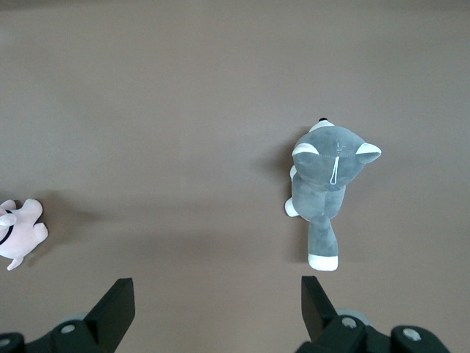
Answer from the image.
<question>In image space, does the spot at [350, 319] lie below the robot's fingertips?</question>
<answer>yes</answer>
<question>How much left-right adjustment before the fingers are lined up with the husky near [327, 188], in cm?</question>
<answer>17.0 to the right</answer>
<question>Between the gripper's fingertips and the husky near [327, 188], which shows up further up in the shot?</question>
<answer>the husky near [327, 188]</answer>
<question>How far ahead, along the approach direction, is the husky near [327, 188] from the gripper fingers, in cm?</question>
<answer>32.4</answer>
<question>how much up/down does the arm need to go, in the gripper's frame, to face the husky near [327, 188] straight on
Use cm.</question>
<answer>0.3 up</answer>
